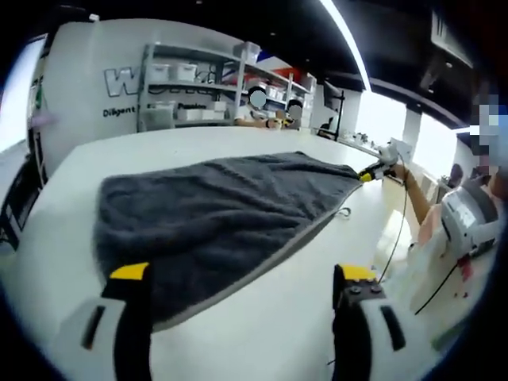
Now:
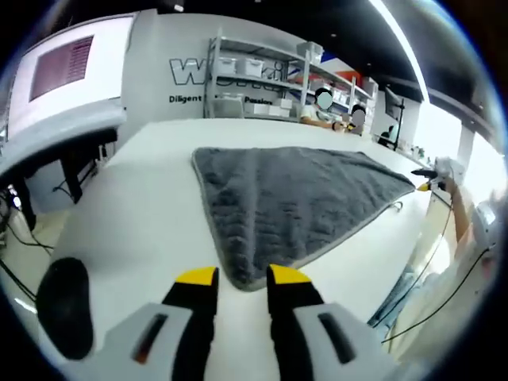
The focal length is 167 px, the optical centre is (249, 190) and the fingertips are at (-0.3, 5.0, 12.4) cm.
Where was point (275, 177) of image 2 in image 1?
[183, 208]
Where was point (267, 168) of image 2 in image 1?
[175, 197]
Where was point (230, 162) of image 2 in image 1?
[133, 194]
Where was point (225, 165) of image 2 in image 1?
[127, 199]
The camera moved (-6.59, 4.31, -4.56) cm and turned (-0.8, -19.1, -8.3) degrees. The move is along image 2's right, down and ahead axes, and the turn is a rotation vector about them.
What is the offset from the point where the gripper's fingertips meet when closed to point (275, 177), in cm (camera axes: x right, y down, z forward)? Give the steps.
Same point in image 1: (183, 208)
Lens distortion: too large to triangulate
Estimated depth ≈ 29.3 cm
Right of the camera = (x − centre x) × depth ÷ focal length = (275 − 249) × 29.3 ÷ 167 = 4.6 cm
Down from the camera = (y − centre y) × depth ÷ focal length = (177 − 190) × 29.3 ÷ 167 = -2.3 cm
Offset = (right, down, depth) − fingertips = (4.6, -2.3, 29.3) − (-0.3, 5.0, 12.4) = (4.9, -7.3, 16.9) cm
Is that point where the fingertips would close? no
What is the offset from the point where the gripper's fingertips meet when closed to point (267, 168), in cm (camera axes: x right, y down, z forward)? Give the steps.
Same point in image 1: (175, 197)
Lens distortion: too large to triangulate
Estimated depth ≈ 31.9 cm
Right of the camera = (x − centre x) × depth ÷ focal length = (267 − 249) × 31.9 ÷ 167 = 3.4 cm
Down from the camera = (y − centre y) × depth ÷ focal length = (168 − 190) × 31.9 ÷ 167 = -4.2 cm
Offset = (right, down, depth) − fingertips = (3.4, -4.2, 31.9) − (-0.3, 5.0, 12.4) = (3.7, -9.2, 19.5) cm
Is that point where the fingertips would close? no
